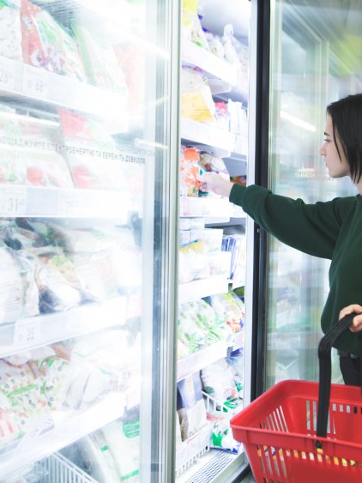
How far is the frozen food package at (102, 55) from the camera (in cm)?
180.1
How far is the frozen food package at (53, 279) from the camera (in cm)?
161.3
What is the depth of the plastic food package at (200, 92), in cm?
232.2
